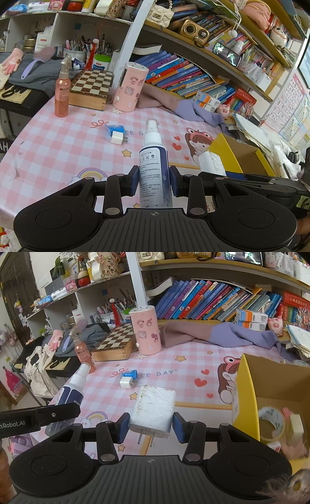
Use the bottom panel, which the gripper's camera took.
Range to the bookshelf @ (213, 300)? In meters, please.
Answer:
0.526 m, roughly.
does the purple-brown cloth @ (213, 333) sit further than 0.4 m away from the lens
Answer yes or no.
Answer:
yes
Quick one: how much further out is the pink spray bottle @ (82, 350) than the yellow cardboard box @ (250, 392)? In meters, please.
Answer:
0.253 m farther.
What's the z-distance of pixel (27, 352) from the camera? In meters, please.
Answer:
It's about 0.653 m away.
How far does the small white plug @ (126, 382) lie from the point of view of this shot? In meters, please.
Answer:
Looks like 0.387 m.
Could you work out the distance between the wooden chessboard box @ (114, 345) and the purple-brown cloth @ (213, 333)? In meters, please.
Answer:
That's roughly 0.373 m.
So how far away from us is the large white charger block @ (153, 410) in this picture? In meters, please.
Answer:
Maybe 0.135 m.
